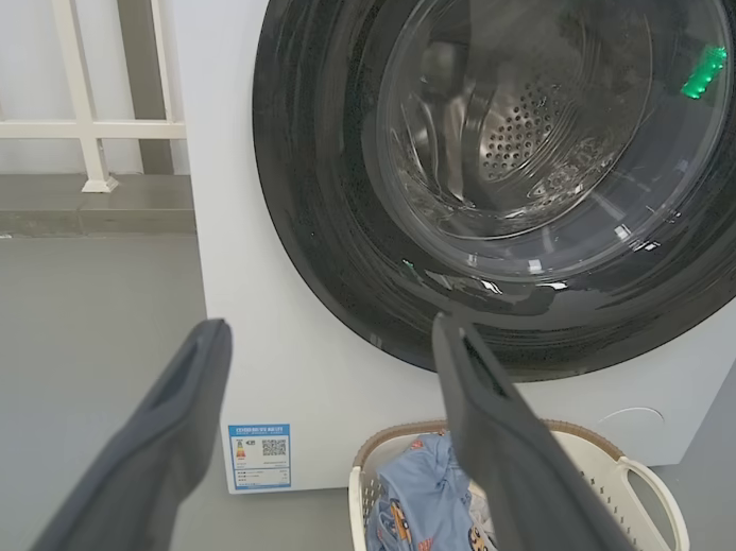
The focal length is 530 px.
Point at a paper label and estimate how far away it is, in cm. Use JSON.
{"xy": [260, 441], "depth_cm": 55.5}
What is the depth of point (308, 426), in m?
0.552
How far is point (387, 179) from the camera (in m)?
0.453
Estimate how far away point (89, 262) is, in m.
1.047
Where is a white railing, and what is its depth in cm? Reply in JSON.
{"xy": [81, 127], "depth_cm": 110.7}
